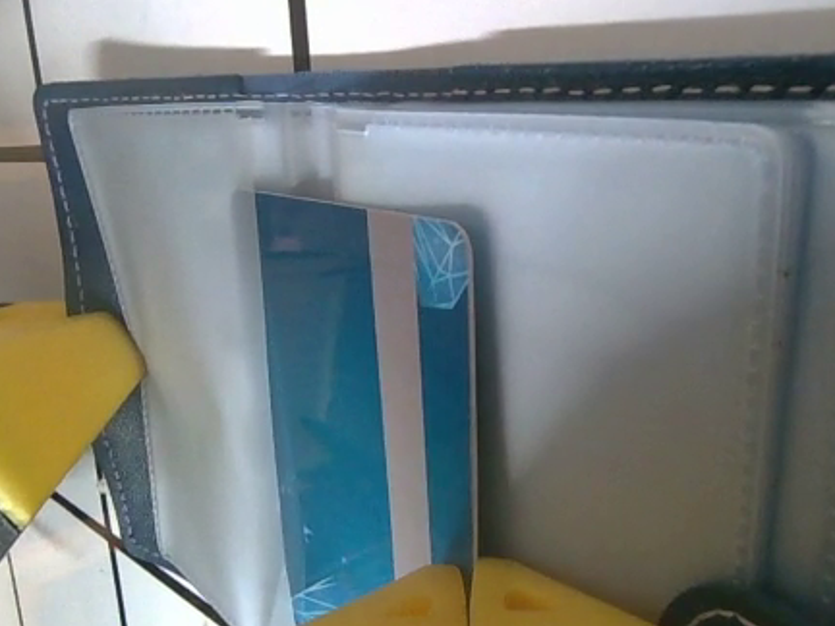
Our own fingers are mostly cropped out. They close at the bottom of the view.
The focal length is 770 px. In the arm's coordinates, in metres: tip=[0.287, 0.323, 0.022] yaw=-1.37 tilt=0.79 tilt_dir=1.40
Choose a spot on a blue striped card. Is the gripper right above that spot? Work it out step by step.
Blue striped card: at (341, 433)
Where the gripper would land: (503, 585)
Offset right in the picture ≈ -0.024 m
Offset up in the picture ≈ 0.016 m
Picture right, in the arm's axes = (cos(yaw), sin(yaw)) = (cos(-1.37), sin(-1.37)) = (0.199, -0.980)
Picture up, in the arm's axes = (-sin(yaw), cos(yaw)) = (0.980, 0.199)
Move = offset right × picture right + offset up × picture up = -0.024 × (0.199, -0.980) + 0.016 × (0.980, 0.199) = (0.011, 0.027) m
Goal = tip + move = (0.287, 0.323) + (0.011, 0.027) = (0.298, 0.350) m
Distance to move = √(0.011² + 0.027²) = 0.029 m
Lined up (within 0.02 m)? 0.029 ≥ 0.02, so no
